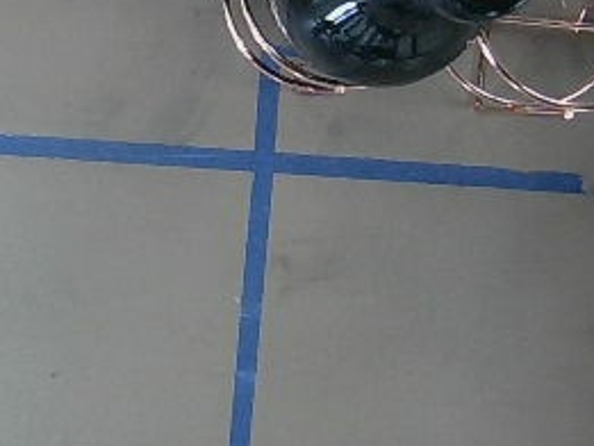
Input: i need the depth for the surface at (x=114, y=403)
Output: approximately 505 millimetres
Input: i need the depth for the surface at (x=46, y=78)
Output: approximately 485 millimetres
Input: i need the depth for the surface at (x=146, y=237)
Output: approximately 500 millimetres
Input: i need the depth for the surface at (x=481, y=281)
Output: approximately 527 millimetres
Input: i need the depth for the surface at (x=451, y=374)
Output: approximately 530 millimetres
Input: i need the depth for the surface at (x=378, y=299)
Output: approximately 520 millimetres
